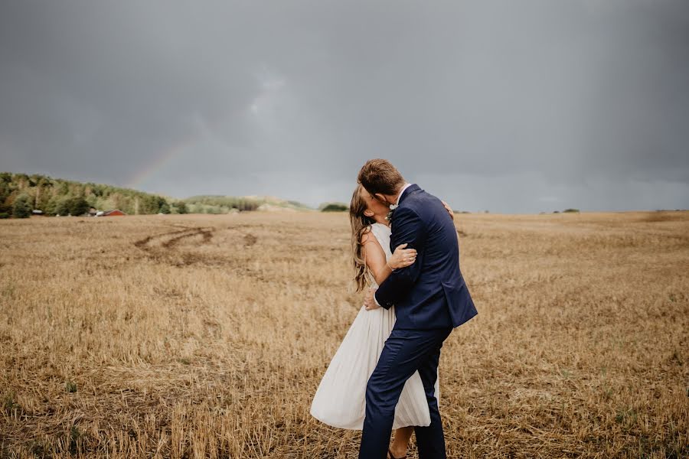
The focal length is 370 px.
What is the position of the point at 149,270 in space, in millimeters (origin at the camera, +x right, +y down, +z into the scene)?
(-8125, 1708, 15344)

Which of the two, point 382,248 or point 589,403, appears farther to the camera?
point 589,403

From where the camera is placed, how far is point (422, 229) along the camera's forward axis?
293 centimetres

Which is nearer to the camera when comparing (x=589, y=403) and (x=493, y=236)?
(x=589, y=403)

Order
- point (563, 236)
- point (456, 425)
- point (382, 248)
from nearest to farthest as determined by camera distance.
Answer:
point (382, 248) → point (456, 425) → point (563, 236)

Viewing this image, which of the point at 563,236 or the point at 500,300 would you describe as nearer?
the point at 500,300

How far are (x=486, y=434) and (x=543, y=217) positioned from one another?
63.1m

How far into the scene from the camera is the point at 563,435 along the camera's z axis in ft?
15.6

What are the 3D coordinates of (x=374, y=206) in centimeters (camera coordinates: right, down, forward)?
(28, -21, 341)

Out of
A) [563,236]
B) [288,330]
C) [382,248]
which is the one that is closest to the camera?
[382,248]

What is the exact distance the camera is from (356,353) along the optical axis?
136 inches

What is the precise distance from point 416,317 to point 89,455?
418cm

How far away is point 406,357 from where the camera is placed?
3055mm

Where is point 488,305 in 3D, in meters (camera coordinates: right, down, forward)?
(4.44, 2.35, 11.38)

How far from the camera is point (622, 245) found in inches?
1121

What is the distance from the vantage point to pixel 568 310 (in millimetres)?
10742

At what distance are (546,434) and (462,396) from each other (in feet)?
3.99

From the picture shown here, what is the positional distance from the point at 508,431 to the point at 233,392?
13.1 ft

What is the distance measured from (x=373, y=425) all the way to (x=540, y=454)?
277 cm

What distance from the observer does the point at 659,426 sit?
4844 mm

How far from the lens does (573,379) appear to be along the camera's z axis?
251 inches

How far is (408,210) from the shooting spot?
2918 millimetres

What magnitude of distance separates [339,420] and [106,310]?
27.3 ft
